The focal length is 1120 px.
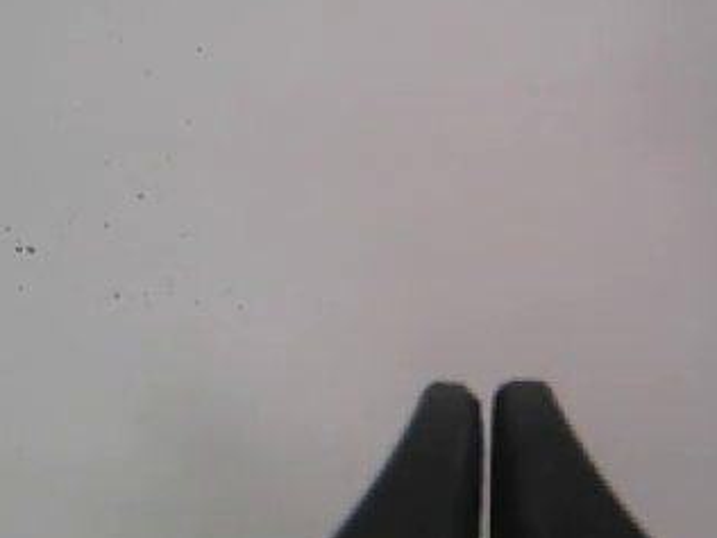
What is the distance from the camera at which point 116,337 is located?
30.00 inches

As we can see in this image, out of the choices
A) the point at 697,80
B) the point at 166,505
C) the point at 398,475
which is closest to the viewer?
the point at 398,475

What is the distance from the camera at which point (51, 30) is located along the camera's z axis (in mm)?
716

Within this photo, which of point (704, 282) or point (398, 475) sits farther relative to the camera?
point (704, 282)

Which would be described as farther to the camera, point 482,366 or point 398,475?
point 482,366

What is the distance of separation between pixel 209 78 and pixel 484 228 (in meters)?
0.191

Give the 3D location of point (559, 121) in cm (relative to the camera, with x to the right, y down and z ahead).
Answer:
(11.6, -8.5, 63.7)

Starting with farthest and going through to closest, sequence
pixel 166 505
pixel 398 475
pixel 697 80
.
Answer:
pixel 166 505 > pixel 697 80 > pixel 398 475

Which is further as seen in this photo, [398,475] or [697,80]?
[697,80]

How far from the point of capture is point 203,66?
2.270 feet

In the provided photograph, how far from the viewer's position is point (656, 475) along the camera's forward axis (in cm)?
67.8

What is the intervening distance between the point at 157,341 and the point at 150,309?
21mm

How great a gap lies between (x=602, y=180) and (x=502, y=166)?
0.060m

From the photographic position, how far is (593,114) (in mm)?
630

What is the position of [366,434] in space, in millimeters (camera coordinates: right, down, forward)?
(6, 104, 727)

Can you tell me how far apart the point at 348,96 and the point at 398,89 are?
31 mm

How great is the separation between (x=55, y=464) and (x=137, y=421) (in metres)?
0.069

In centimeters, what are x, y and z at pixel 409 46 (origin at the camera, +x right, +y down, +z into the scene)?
(2.9, -13.1, 65.1)

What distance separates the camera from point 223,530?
30.47 inches

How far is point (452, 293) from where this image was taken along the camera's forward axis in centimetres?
68.4

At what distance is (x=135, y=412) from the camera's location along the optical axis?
2.535 feet

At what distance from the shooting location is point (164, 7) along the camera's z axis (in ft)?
2.263
